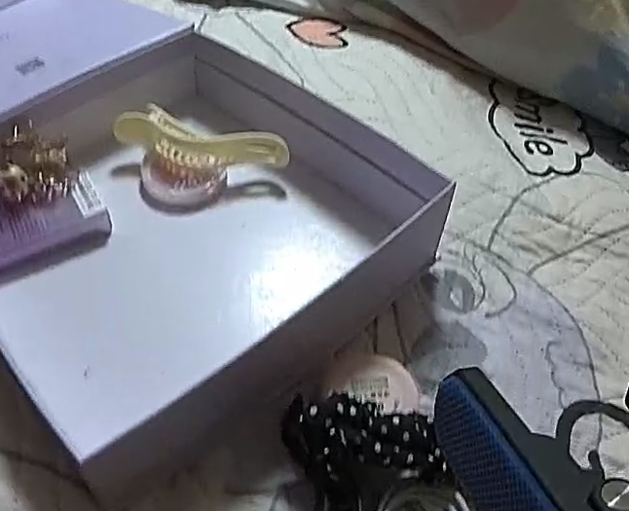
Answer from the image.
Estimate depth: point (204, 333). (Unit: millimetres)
298 millimeters

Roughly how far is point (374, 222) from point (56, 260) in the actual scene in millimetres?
186 millimeters

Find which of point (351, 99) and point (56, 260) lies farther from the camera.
point (351, 99)

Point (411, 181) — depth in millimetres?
325 millimeters

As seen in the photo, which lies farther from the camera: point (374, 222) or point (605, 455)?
point (374, 222)

